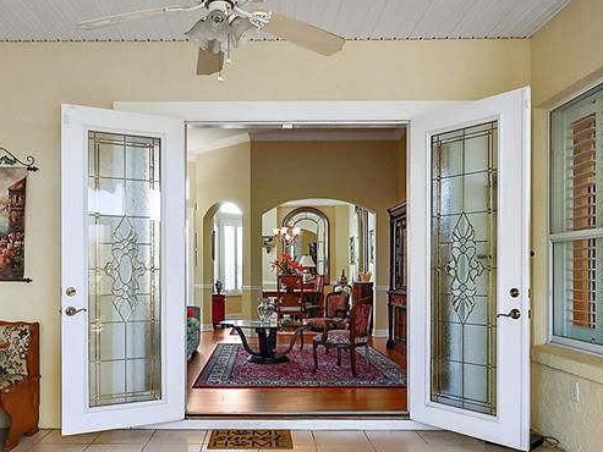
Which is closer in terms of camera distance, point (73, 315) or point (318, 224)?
point (73, 315)

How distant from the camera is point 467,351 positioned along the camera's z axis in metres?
4.44

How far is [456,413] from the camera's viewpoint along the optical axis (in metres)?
4.33

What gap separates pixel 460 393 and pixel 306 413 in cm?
122

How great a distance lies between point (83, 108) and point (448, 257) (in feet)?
9.30

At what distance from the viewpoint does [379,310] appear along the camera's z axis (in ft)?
35.4

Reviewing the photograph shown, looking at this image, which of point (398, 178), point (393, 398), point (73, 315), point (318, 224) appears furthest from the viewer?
point (318, 224)

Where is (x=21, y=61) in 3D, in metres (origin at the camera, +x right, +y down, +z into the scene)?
(-2.17, -1.26, 4.72)

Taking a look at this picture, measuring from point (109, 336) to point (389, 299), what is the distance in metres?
6.41

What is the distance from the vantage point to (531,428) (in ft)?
14.9

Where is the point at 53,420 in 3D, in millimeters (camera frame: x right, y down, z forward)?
(-1936, 1517, 4518)

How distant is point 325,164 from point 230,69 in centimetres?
636

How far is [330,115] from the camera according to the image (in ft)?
15.8

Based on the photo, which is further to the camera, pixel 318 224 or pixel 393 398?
pixel 318 224

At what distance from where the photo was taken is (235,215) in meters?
14.9

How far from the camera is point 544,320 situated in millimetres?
4628

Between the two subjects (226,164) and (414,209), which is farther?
(226,164)

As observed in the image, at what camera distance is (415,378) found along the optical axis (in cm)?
464

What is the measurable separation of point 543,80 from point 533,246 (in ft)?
4.00

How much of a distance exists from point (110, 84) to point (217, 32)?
2.42 meters

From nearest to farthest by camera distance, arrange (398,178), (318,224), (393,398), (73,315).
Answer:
(73,315), (393,398), (398,178), (318,224)

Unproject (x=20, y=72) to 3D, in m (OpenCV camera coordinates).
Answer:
(-2.18, -1.18, 4.71)

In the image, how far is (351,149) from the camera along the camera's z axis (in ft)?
36.4
